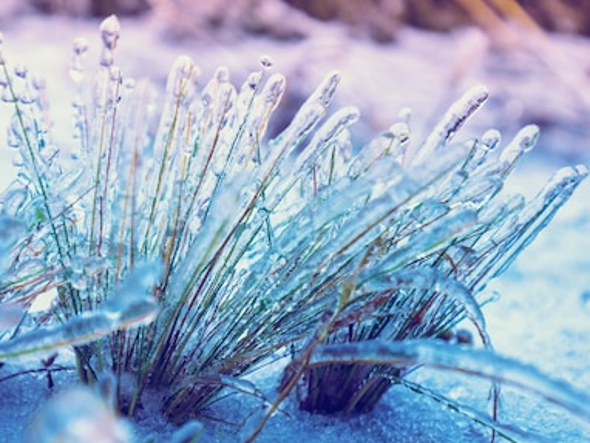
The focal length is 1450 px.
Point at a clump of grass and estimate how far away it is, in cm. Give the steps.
Pixel: (263, 230)
Endpoints: (13, 193), (508, 263)
Span in pixels = sqrt((508 - 13)^2 + (263 - 193)^2) = 500 px
Physical span: about 19.0 cm
Distance from the camera = focal length * physical span / span in pixels = 1450 * 19.0 / 500 = 55.1 cm
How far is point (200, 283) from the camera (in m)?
0.542
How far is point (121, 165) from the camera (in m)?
0.537
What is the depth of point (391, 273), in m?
0.522
